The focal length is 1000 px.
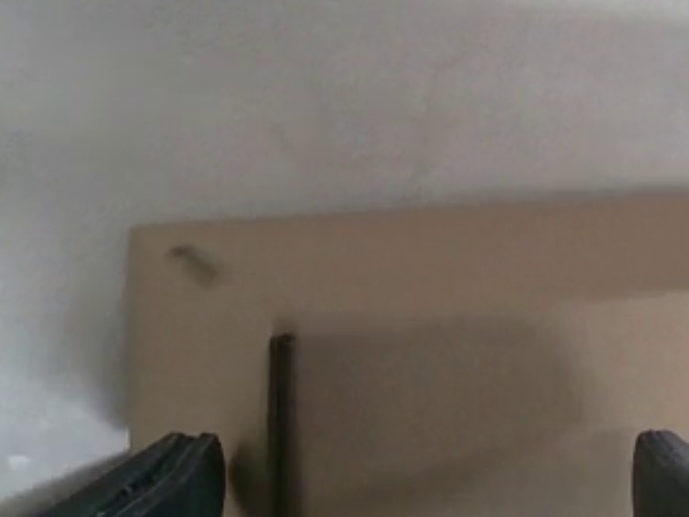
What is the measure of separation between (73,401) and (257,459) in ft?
0.321

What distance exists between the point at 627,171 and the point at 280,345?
17.3 cm

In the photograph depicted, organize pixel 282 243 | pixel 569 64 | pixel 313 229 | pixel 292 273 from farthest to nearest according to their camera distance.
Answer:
pixel 569 64 > pixel 313 229 > pixel 282 243 > pixel 292 273

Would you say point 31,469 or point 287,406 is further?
point 31,469

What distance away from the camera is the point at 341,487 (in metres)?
0.135

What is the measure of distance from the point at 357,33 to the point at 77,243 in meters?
0.078

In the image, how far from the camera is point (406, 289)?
15.5 centimetres

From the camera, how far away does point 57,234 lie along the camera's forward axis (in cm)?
21.5

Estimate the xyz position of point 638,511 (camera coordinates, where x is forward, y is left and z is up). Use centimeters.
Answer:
(13.7, -4.2, -3.6)

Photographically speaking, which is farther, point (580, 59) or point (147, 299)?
point (580, 59)

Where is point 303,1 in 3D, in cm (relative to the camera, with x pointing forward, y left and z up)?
(22.7, 0.8, 5.7)

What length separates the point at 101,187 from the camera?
0.217m

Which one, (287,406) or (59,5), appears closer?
(287,406)

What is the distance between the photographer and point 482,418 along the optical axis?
0.143 m

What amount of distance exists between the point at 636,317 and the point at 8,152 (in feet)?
0.418

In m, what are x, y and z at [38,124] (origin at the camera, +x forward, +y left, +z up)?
(0.209, 0.060, 0.026)

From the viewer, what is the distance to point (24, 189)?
21.1cm

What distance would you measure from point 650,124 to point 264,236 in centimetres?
12.9

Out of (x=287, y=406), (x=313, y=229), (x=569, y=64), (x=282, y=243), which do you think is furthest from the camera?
(x=569, y=64)

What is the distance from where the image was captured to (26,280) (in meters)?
0.215

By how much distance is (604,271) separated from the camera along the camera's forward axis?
0.175m

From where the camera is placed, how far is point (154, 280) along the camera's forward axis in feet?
0.674

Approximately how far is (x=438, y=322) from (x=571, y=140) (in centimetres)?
14.1
